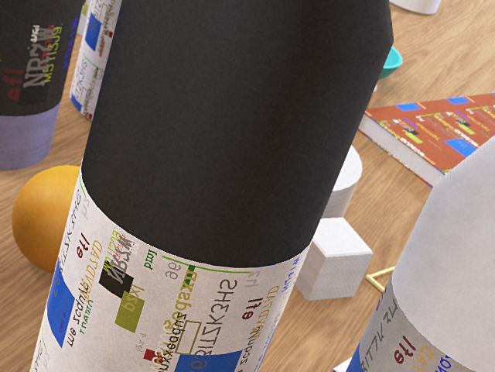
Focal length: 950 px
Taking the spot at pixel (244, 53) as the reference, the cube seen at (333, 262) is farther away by 29 centimetres.
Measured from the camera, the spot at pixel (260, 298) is 33 centimetres away.
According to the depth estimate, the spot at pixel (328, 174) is 31 centimetres from the camera.
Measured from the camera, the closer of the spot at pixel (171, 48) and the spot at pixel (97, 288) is the spot at pixel (171, 48).
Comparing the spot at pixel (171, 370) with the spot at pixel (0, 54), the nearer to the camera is the spot at pixel (171, 370).
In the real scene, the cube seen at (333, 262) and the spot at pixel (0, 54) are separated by 23 centimetres, point to point.
